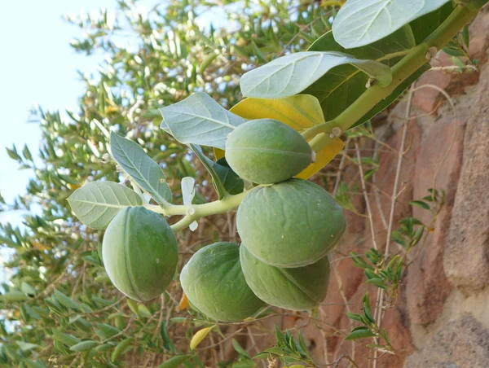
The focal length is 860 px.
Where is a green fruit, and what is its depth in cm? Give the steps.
Location: (290, 223)
Edges: (237, 223), (345, 222)
Size in the image = sqrt((345 - 237)^2 + (223 - 222)^2) = 108 px
Real size: about 8.8 cm
Distance from the camera = focal length * real size / size in the image = 860 * 8.8 / 108 = 70.1 cm
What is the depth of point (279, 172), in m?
0.726
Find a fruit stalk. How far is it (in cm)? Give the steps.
Location: (198, 209)
Edges: (146, 208), (253, 188)
Size in the image = sqrt((253 - 146)^2 + (208 - 188)^2) = 109 px
Real size: about 10.2 cm
Distance from the camera = focal length * real size / size in the image = 860 * 10.2 / 109 = 80.5 cm
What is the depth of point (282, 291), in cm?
75.3
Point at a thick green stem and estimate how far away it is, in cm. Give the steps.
Location: (342, 120)
Edges: (174, 230), (477, 12)
Size in the image = sqrt((477 - 174)^2 + (230 - 12)^2) = 373 px
Real size: about 34.8 cm
Distance from the camera = focal length * real size / size in the image = 860 * 34.8 / 373 = 80.2 cm
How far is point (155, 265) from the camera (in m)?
0.752
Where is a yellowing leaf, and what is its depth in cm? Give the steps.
Location: (283, 110)
Edges: (231, 107), (322, 112)
Size in the image = sqrt((322 - 231)^2 + (112 - 107)^2) = 91 px
Real size: about 8.7 cm
Distance from the camera = focal length * real size / size in the image = 860 * 8.7 / 91 = 82.2 cm
